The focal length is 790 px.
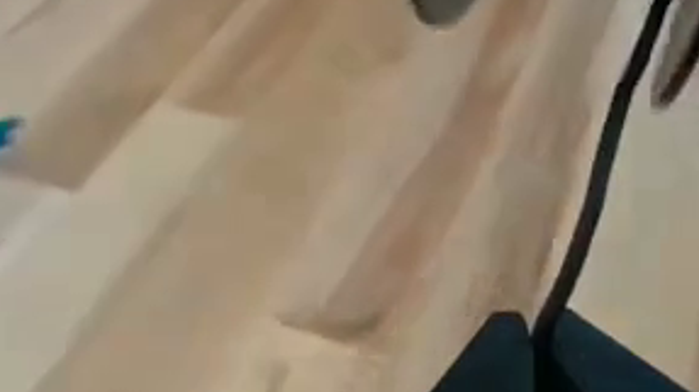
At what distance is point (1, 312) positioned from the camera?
265 mm

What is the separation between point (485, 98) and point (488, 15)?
0.057 m

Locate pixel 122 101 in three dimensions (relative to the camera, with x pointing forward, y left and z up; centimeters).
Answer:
(33.3, 9.0, 3.8)

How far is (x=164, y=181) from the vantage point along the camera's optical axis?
299 mm

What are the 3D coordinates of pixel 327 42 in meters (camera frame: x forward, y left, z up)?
(0.350, 0.008, 0.067)

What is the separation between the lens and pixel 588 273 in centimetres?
25.5

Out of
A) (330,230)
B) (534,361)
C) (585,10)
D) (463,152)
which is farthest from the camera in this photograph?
(585,10)

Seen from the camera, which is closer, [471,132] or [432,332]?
[432,332]

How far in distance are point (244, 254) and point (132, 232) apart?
0.136 feet

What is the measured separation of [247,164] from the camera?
0.991 ft

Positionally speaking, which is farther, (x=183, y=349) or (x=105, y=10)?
(x=105, y=10)

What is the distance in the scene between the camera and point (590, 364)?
8.1 centimetres

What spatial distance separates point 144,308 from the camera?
261 millimetres

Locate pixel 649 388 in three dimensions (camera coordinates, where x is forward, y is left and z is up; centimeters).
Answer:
(7.4, -2.9, -1.9)

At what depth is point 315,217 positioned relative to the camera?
0.922 ft

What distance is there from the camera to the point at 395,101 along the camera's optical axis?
32.1 centimetres

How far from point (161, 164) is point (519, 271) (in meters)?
0.140

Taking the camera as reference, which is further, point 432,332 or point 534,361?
point 432,332

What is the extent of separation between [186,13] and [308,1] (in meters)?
0.055

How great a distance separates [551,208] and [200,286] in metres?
0.123

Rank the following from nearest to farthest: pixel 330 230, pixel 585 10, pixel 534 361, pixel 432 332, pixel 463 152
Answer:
pixel 534 361 < pixel 432 332 < pixel 330 230 < pixel 463 152 < pixel 585 10

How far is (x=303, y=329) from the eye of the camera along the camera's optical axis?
0.820 feet

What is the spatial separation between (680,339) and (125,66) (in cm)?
24.8
